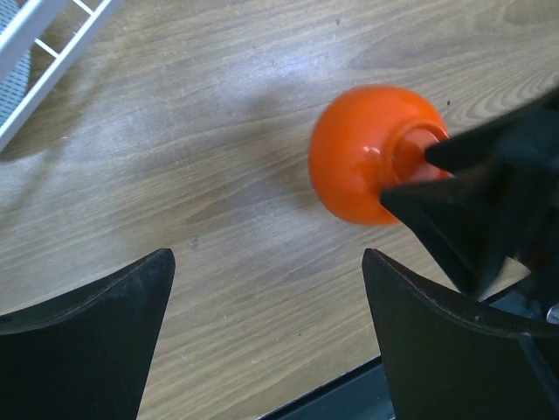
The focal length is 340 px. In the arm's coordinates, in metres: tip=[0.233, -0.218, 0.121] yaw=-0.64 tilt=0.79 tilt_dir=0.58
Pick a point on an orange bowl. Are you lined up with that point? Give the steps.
Orange bowl: at (367, 154)
Spot straight below the gripper: (225, 221)
Error right in the image ≈ 0.082 m
Error up in the image ≈ 0.046 m
Image right, in the arm's axes = (cos(yaw), sin(yaw)) = (cos(-0.64), sin(-0.64)) = (0.802, -0.597)
Image up, in the arm's axes = (-sin(yaw), cos(yaw)) = (0.597, 0.802)
Move = error right × image right + error up × image up = 0.082 × (0.802, -0.597) + 0.046 × (0.597, 0.802) = (0.093, -0.012) m
Target = tip + move = (0.233, -0.218) + (0.093, -0.012) = (0.326, -0.230) m
Length of the move = √(0.093² + (-0.012)²) = 0.094 m
Lined up (within 0.02 m)? 0.094 ≥ 0.02, so no
